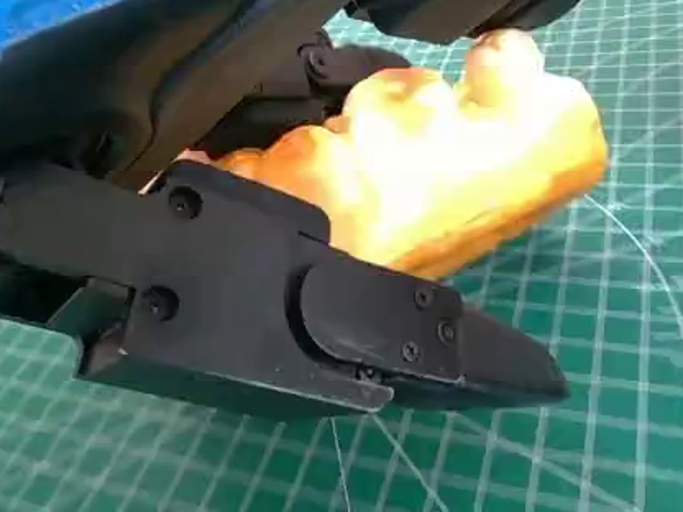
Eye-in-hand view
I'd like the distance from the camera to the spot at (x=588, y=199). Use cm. approx. 17.7 centimetres
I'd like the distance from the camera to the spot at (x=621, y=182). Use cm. approx. 17.8 centimetres
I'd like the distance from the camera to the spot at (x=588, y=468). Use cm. approx. 12.7 centimetres
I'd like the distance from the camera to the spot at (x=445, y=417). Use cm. approx. 14.3 centimetres
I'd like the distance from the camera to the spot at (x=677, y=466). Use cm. approx. 12.2 centimetres
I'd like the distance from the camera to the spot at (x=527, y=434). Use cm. approx. 13.5 centimetres
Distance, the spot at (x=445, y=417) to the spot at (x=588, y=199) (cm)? approx. 7.7 centimetres
